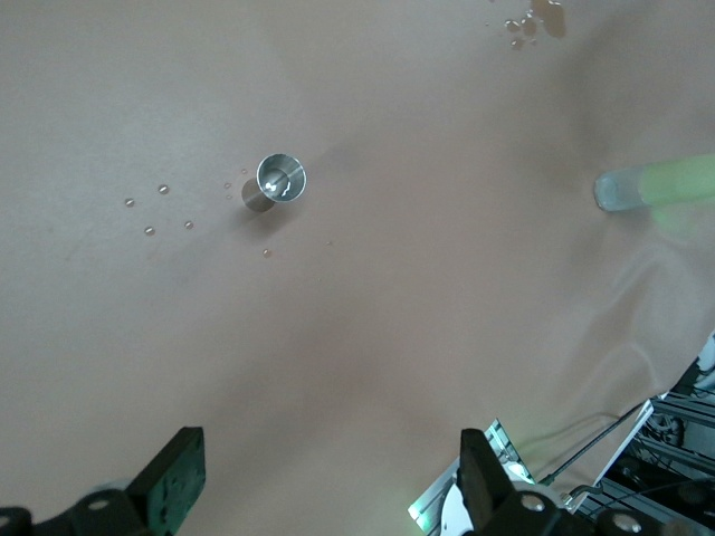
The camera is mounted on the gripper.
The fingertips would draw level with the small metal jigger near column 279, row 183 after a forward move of 26.7 centimeters.
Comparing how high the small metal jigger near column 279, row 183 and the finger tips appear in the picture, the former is higher.
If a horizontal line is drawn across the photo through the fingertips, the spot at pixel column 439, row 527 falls below it.
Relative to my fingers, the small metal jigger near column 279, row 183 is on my left.
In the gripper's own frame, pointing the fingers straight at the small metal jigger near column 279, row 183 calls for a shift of 7.0 centimeters left and 12.6 centimeters up.
